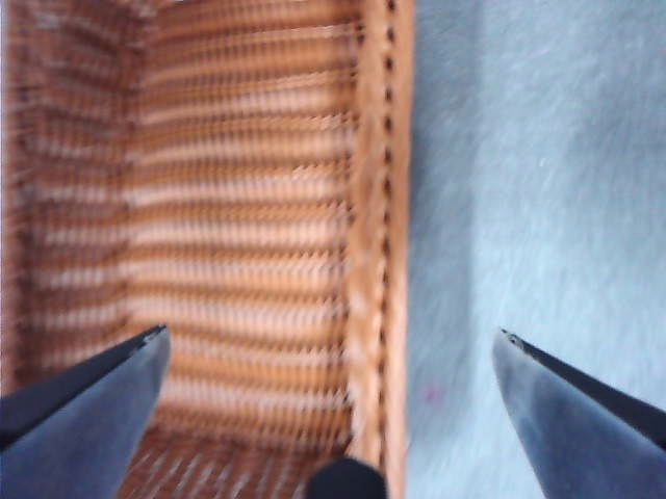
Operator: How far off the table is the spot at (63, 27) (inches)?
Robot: Its height is 1.9 inches.
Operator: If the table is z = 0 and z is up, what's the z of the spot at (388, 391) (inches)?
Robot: It's 2.6 inches up.
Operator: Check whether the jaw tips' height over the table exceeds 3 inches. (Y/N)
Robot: Y
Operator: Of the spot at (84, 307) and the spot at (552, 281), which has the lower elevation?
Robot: It's the spot at (552, 281).
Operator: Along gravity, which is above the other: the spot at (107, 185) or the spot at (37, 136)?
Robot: The spot at (37, 136) is higher.
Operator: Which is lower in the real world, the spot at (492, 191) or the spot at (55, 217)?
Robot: It's the spot at (492, 191).
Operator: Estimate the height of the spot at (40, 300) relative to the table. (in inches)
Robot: It's 2.2 inches up.
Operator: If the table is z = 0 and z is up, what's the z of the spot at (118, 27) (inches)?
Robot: It's 0.9 inches up.
